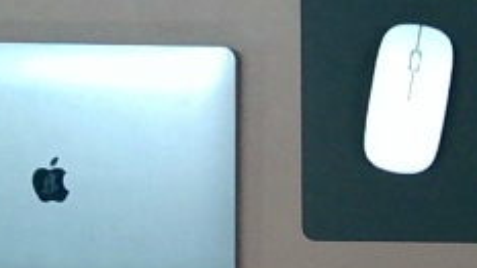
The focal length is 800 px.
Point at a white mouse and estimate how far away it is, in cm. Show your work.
Location: (412, 68)
Opposite edges: (396, 173), (420, 25)
Size in pixels = sqrt((420 - 396)^2 + (173 - 25)^2) = 150 px
Actual size: about 11.3 cm
Depth = focal length * actual size / size in pixels = 800 * 11.3 / 150 = 60.3 cm
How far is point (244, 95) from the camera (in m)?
0.629
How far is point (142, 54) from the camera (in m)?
0.619
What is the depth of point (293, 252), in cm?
64.7
